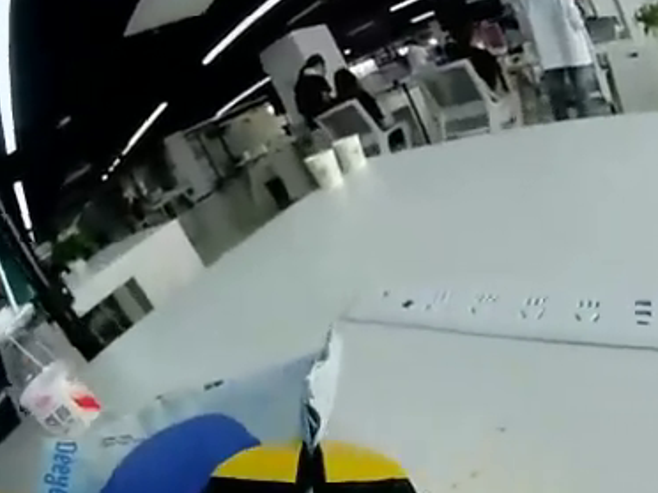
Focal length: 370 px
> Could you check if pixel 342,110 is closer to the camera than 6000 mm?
Yep
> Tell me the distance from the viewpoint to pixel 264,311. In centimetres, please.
44 cm
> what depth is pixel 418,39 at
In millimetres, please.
2980 mm
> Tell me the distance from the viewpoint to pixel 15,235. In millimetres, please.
531 mm
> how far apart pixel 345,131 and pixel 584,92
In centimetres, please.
177 cm
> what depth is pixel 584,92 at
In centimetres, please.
185 cm
